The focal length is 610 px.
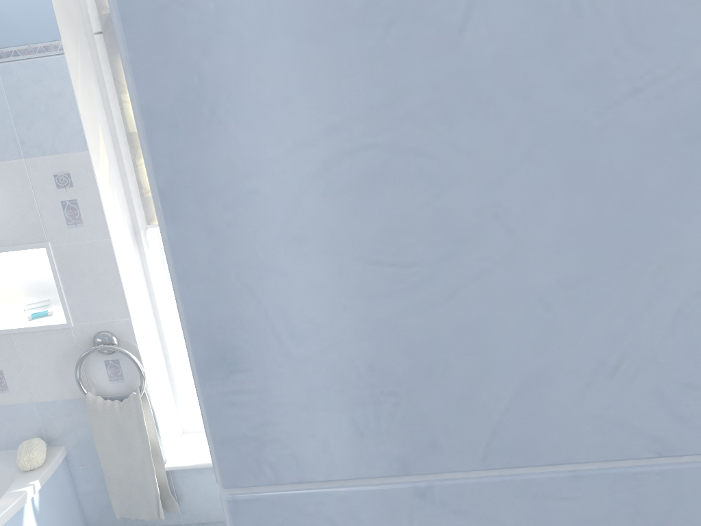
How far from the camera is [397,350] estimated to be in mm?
223

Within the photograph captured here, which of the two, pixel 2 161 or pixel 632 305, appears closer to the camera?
pixel 632 305

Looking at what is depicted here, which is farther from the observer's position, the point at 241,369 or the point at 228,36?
the point at 241,369

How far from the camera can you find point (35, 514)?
7.82 ft

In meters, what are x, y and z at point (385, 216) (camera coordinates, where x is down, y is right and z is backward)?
(-0.02, 0.01, -0.21)

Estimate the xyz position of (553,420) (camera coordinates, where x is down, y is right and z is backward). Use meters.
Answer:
(0.06, 0.08, -0.23)

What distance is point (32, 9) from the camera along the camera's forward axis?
6.81 feet

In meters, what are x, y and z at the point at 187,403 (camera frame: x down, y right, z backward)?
(0.63, -0.74, -2.74)

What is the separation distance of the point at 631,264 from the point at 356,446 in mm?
121

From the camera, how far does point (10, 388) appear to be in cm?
254

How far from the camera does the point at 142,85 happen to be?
0.20m

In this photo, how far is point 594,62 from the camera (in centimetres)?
19

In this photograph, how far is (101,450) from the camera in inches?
99.7

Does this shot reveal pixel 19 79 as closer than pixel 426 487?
No

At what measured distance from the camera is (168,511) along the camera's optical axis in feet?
8.71

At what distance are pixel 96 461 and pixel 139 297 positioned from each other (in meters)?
0.77

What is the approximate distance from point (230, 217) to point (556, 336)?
0.41 feet

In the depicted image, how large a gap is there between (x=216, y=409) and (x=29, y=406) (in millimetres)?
2725

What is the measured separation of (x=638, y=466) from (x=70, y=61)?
2.35 metres

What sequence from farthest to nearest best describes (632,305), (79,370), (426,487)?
1. (79,370)
2. (426,487)
3. (632,305)

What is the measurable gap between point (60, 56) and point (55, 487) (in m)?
1.71

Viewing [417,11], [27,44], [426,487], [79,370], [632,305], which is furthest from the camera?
[79,370]

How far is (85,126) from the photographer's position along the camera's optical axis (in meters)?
2.20
